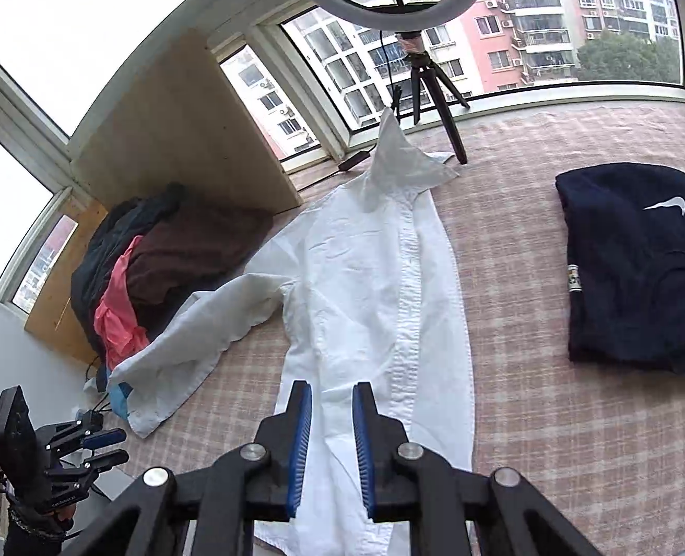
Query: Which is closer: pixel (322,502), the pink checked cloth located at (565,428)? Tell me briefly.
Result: The pink checked cloth located at (565,428) is closer.
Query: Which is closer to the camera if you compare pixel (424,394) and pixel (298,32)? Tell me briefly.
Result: Pixel (424,394) sits closer.
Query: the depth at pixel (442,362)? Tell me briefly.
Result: Maybe 0.292 m.
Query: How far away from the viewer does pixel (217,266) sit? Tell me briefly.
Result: Somewhere near 0.546 m.
